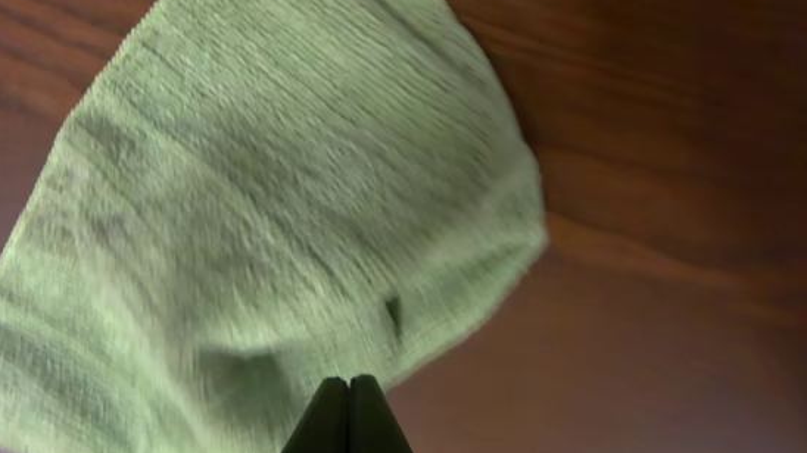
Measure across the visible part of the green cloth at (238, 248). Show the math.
Actual size ≈ 18.0 cm
Edges: (67, 121), (406, 372)
Size in pixels = √((406 - 67)² + (372 - 121)²) = 422 px
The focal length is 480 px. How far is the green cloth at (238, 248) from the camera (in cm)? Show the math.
Distance = focal length × actual size / size in pixels = 480 × 18.0 / 422 = 20.5 cm
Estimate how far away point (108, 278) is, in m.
0.199
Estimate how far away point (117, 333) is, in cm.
20.2
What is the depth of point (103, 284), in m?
0.200
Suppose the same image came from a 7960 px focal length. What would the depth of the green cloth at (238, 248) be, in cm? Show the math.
Distance = focal length × actual size / size in pixels = 7960 × 18.0 / 422 = 339.5 cm
